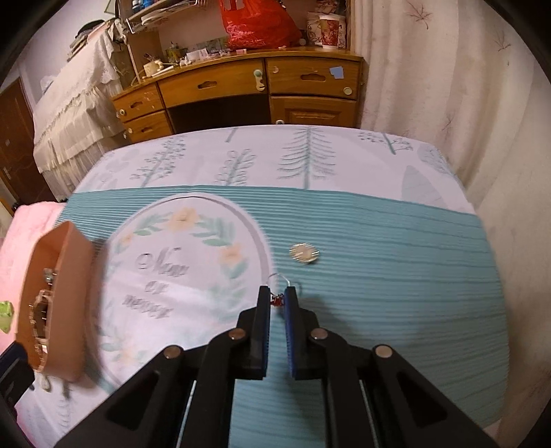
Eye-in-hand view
Is pixel 153,199 in front of pixel 209,258, as seen from the camera? Yes or no?
=> No.
Is pixel 395,208 in front of pixel 397,334, as seen from the camera? Yes or no?
=> No.
Is pixel 165,276 in front of pixel 266,289, as seen from the camera? Yes or no?
=> No.
For this image, determine the depth of pixel 301,292. I need it in centimetres.
=> 14.4cm.
